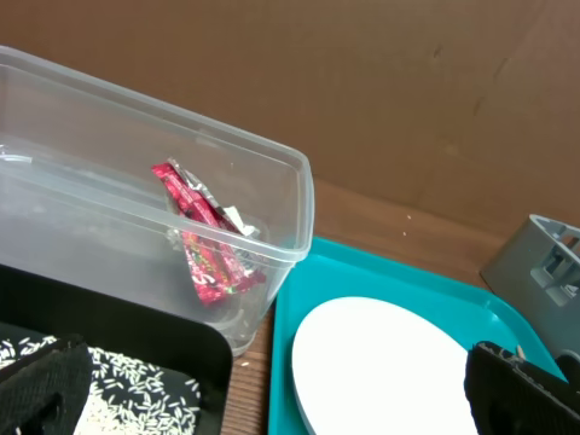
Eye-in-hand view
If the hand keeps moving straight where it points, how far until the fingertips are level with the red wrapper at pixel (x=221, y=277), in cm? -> 14.0 cm
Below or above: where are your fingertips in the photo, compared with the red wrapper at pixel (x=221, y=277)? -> below
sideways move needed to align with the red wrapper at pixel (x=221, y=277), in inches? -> 1.5 in to the left
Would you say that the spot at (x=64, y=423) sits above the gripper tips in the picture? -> no
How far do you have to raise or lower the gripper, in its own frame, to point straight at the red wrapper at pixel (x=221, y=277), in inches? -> 2.9 in down
